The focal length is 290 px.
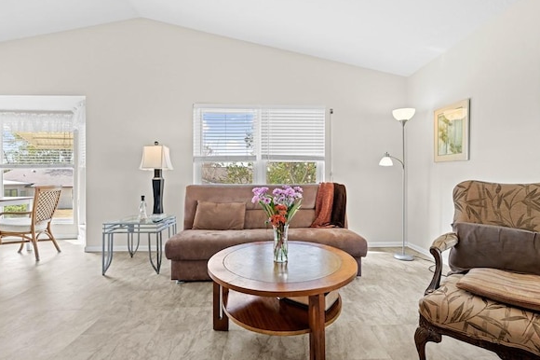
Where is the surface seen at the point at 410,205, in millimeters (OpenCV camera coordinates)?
(1965, 360, 4072)

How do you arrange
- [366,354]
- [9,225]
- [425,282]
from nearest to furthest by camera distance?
1. [366,354]
2. [425,282]
3. [9,225]

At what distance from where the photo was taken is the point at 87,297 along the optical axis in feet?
8.12

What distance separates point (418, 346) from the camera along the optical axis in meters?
1.39

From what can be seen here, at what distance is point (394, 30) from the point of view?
10.4 ft

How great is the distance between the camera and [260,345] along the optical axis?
1747mm

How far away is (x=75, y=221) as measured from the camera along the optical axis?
4.73m

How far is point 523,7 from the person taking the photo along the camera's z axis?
2.43m

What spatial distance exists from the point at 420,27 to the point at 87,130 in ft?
13.8

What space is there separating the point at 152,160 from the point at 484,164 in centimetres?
359

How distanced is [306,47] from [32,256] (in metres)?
4.42

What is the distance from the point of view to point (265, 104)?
4.12 metres

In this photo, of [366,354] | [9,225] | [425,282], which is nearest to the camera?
[366,354]

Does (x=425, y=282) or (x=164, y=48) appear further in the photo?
(x=164, y=48)

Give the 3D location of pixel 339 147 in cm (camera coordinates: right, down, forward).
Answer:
(99, -46, 417)

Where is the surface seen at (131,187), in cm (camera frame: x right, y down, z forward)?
(-189, 11, 404)

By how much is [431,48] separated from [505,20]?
2.68ft

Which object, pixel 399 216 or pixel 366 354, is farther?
pixel 399 216

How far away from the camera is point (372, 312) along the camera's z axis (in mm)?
2155

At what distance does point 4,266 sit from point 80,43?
2886 millimetres

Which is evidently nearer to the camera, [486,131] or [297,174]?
[486,131]

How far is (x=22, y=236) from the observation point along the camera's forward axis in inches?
140

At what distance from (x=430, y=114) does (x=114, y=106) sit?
13.6 feet
